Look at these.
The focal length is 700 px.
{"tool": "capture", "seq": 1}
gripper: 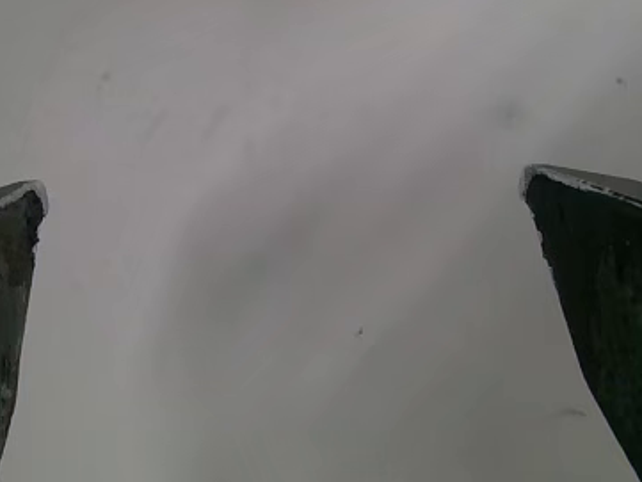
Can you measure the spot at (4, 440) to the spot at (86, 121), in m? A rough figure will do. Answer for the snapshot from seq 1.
My estimate is 0.12 m.
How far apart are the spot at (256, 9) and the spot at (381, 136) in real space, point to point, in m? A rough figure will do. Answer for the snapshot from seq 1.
I'd say 0.06 m.
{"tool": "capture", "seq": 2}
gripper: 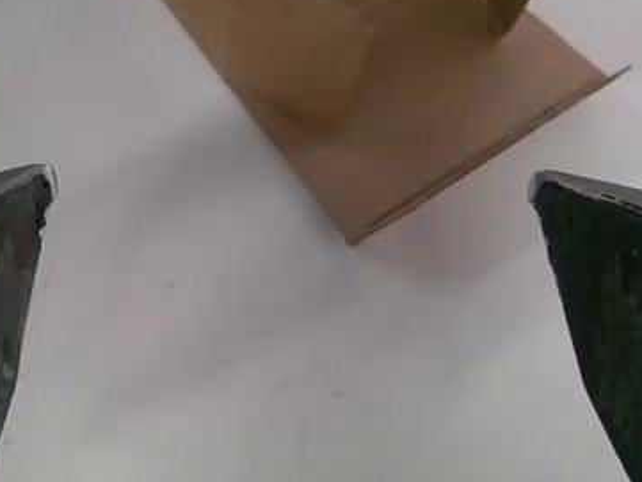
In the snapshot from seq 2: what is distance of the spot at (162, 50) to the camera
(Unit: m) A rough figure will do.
Maybe 0.23 m.
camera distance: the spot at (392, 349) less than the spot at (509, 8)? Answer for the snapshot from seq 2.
yes
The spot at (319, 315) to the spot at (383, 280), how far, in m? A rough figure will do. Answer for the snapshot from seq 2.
They're about 0.02 m apart.
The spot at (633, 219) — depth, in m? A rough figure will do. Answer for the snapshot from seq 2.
0.08 m, roughly.
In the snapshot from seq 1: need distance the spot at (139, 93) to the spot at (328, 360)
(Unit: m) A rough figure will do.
That's roughly 0.09 m.
